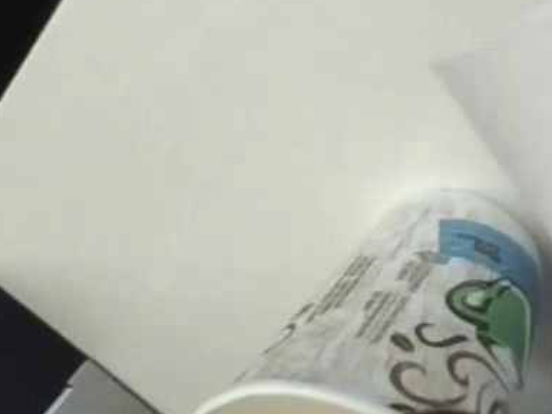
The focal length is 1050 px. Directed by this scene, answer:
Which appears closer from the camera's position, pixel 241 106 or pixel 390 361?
pixel 390 361

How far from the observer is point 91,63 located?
375 mm

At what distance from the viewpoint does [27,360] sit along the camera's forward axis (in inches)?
17.92

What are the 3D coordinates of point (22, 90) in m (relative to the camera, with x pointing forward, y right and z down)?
(0.397, -0.090, -0.042)

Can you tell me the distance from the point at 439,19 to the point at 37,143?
0.17 m

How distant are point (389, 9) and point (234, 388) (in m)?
0.12

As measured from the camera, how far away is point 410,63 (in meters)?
0.32

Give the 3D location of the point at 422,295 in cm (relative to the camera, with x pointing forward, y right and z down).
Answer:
(28.4, 4.0, 2.4)

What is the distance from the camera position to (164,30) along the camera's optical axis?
352mm

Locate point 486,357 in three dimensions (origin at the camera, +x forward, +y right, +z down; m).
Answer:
(0.276, 0.057, 0.040)

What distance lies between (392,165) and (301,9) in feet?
0.19

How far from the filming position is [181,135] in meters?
0.37

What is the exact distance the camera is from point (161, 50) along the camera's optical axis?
0.36 meters

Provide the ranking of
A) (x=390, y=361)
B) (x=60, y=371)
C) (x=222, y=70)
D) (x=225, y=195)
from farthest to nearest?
(x=60, y=371) > (x=225, y=195) > (x=222, y=70) > (x=390, y=361)

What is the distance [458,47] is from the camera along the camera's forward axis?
30.6cm

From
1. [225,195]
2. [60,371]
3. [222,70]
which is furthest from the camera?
[60,371]

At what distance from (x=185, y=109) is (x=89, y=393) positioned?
0.508 feet

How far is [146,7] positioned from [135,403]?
191 mm

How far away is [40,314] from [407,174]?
0.652 ft

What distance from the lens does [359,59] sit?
1.061 ft

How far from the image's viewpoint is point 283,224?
37.4 cm

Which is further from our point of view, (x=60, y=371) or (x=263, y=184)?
(x=60, y=371)
